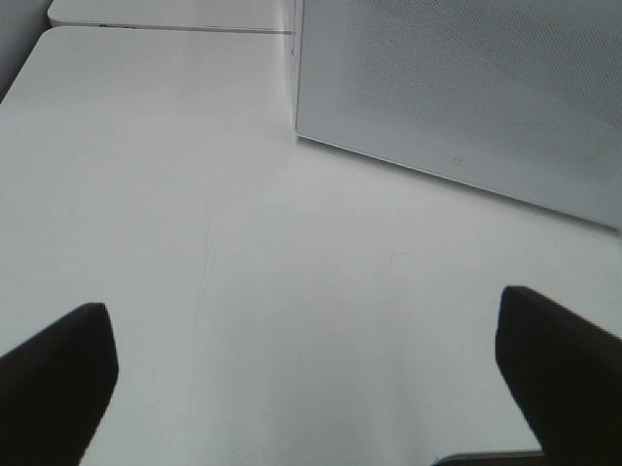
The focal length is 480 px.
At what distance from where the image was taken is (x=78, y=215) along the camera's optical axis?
1.474ft

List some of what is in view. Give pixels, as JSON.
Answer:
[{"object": "door", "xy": [467, 86]}]

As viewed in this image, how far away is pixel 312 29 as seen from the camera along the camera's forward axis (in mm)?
421

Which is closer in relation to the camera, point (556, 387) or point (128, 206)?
point (556, 387)

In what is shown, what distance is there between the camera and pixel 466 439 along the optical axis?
32.9 cm

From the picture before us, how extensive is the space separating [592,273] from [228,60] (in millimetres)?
483

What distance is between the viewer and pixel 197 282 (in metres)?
0.404

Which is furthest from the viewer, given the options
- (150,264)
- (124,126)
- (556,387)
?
(124,126)

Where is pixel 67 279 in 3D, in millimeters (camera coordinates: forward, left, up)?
(402, 201, -56)

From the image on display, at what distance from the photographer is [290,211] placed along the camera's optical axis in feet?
1.513

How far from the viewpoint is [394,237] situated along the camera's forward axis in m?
0.443

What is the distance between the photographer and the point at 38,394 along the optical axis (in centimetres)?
8.9

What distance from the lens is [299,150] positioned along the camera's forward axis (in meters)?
0.520

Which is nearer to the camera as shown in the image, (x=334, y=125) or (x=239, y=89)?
(x=334, y=125)

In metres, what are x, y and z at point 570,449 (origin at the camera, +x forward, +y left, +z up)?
(0.094, -0.051, -0.047)

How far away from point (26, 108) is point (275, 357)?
1.379ft

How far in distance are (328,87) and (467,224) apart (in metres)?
0.184

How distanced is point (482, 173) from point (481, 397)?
207mm
